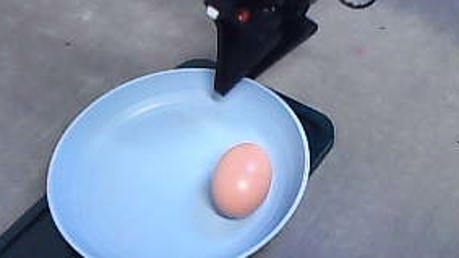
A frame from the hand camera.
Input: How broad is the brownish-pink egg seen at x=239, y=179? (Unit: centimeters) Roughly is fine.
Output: My estimate is 4 centimeters.
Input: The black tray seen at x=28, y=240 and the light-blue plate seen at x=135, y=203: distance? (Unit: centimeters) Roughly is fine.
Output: Somewhere around 8 centimeters.
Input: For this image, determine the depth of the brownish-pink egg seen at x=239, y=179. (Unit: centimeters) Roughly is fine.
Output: 55 centimeters.
